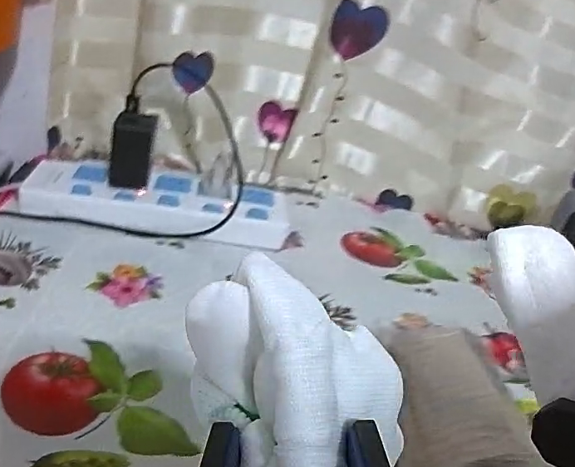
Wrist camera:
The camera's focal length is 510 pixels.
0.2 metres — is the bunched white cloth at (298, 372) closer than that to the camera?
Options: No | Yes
Yes
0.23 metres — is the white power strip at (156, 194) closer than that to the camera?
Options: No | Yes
No
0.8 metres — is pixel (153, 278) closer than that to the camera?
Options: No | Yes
Yes
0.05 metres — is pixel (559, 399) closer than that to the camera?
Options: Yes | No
No
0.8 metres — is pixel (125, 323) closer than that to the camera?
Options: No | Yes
Yes
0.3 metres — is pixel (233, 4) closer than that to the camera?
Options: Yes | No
No
